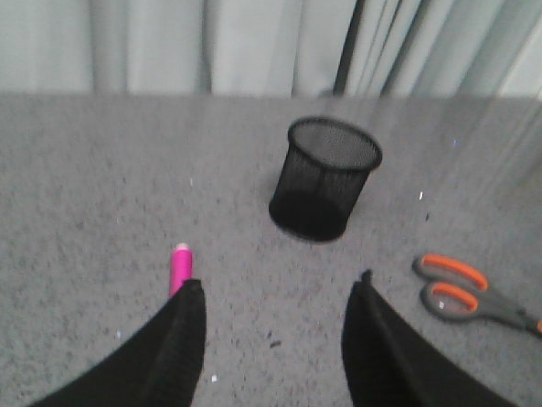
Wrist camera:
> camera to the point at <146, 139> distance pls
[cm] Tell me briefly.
Maybe 50.4 cm.
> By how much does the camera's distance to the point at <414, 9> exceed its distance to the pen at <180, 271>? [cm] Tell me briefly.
Looks like 33.9 cm.
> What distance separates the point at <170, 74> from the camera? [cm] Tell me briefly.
Around 57.1 cm.
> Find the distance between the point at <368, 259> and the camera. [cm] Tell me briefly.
Roughly 43.6 cm.
